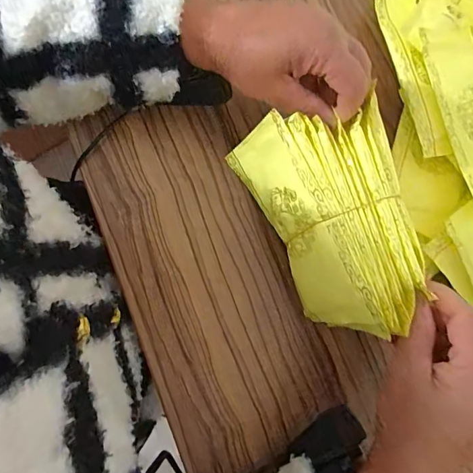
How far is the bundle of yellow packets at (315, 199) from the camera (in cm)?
32.4
